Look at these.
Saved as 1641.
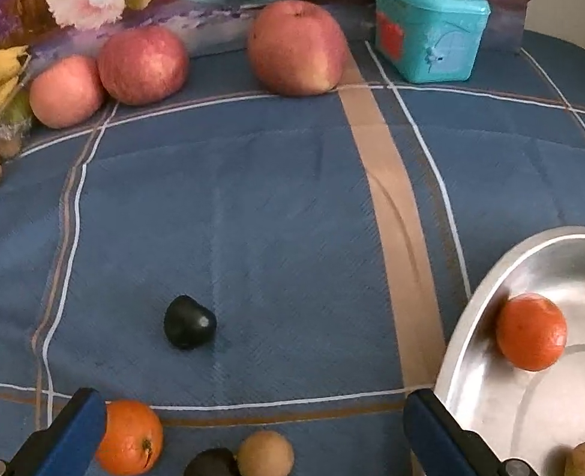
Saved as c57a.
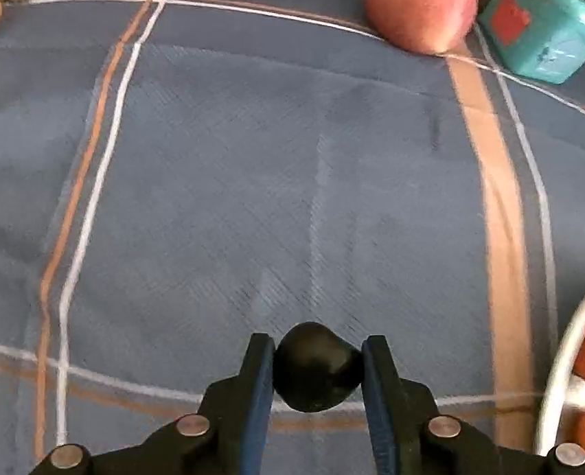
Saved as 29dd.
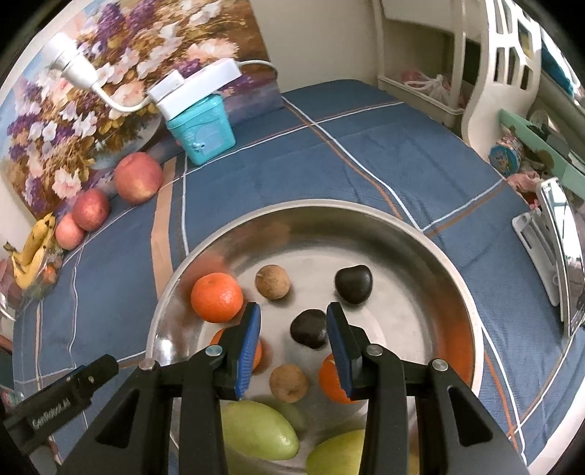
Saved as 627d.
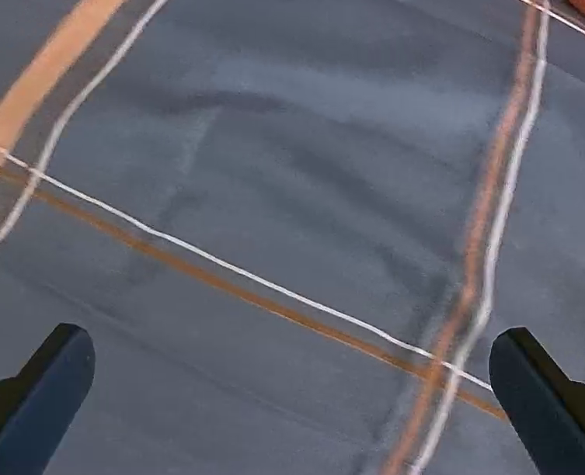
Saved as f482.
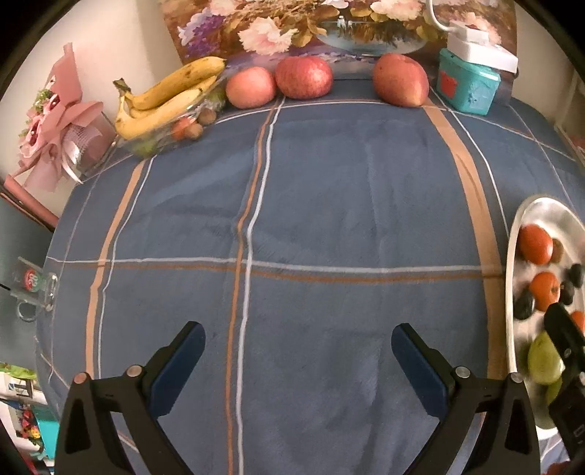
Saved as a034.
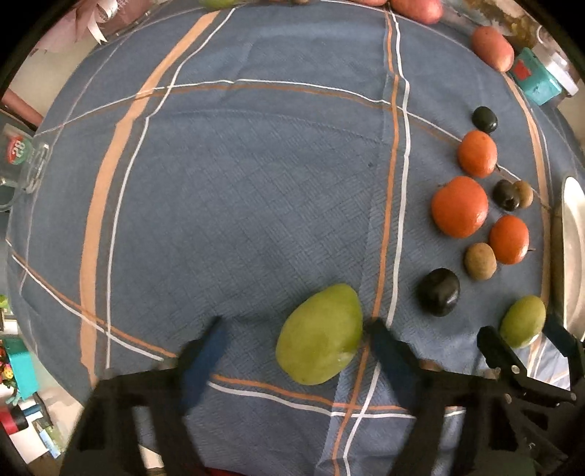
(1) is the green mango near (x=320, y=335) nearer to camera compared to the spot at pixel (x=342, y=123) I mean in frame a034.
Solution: yes
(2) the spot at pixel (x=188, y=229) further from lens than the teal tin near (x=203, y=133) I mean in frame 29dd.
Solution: no
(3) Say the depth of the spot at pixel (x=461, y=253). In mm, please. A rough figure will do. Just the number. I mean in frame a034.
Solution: 120
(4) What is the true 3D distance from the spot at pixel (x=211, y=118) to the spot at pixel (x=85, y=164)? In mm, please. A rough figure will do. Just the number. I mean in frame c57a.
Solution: 63
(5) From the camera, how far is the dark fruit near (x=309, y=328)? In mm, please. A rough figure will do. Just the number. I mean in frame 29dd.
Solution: 134
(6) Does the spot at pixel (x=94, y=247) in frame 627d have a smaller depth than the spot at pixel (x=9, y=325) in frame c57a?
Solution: no
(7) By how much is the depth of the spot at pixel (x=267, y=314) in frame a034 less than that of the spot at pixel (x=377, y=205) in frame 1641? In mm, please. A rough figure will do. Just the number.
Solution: 81
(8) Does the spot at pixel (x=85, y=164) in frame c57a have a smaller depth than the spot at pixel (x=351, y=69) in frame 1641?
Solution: yes
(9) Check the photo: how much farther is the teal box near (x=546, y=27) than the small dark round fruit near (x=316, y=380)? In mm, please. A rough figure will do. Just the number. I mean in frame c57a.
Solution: 119
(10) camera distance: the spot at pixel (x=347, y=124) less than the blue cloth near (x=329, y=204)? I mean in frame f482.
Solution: no
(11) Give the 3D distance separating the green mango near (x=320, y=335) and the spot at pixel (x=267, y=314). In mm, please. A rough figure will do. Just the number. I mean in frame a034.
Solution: 39
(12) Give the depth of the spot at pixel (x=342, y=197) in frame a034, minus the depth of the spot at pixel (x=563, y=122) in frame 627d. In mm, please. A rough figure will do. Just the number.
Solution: -85
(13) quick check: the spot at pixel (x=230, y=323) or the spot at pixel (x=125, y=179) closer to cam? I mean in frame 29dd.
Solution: spot at pixel (x=230, y=323)
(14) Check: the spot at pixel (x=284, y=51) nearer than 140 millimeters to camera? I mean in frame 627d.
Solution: no
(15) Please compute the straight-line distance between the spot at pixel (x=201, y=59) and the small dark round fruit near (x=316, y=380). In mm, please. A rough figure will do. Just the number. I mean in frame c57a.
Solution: 173
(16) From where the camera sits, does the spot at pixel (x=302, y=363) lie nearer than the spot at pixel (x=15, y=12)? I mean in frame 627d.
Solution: yes
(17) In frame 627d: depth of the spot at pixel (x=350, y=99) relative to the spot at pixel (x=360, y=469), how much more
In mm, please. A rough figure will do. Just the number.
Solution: 40
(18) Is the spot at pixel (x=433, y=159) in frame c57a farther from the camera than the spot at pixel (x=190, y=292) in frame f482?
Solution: yes
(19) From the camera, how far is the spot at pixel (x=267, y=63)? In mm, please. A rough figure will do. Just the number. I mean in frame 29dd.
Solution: 243
